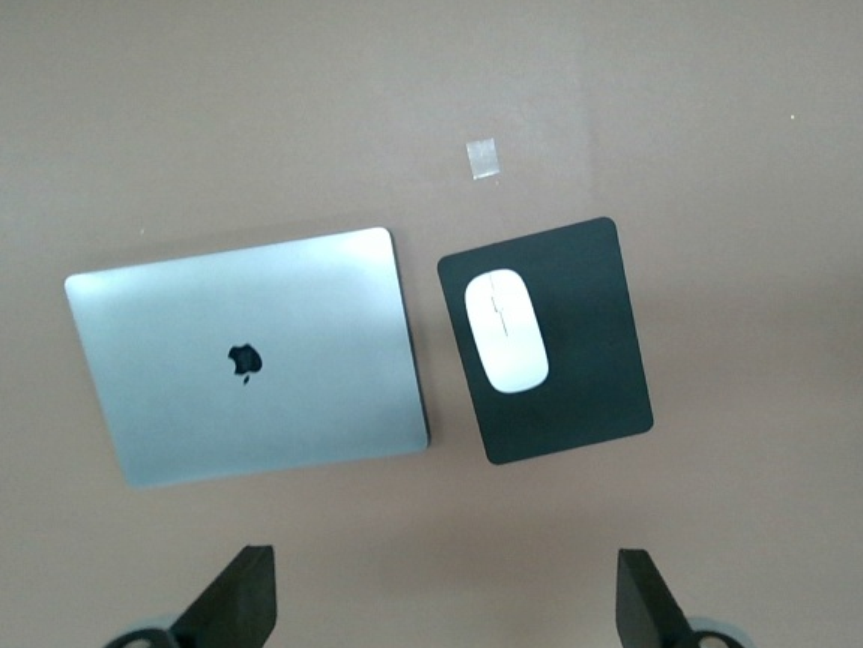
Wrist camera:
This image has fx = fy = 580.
- How far ahead of the fingertips is the small tape square, measured along the gripper's pointing direction?
[A] 556 mm
[B] 355 mm
[C] 1364 mm
[D] 870 mm
- B
